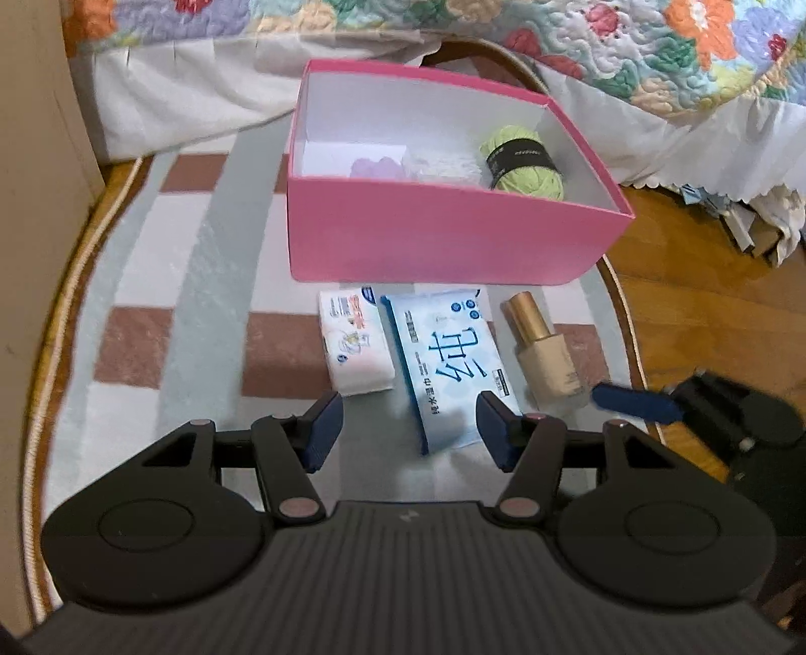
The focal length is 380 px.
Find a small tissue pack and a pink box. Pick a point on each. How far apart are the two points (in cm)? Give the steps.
Small tissue pack: pixel (449, 351), depth ~ 27.5 cm
Pink box: pixel (351, 231), depth ~ 25.2 cm
Difference across the image ~ 10.9 cm
Depth difference = 27.5 - 25.2 = 2.3 cm
Distance = sqrt(difference across the image**2 + depth difference**2) = sqrt(10.9**2 + 2.3**2) = 11.1 cm
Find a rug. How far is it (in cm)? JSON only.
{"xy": [194, 319], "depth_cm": 25.7}
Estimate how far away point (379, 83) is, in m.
0.338
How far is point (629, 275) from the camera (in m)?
0.412
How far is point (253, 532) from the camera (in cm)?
5.2
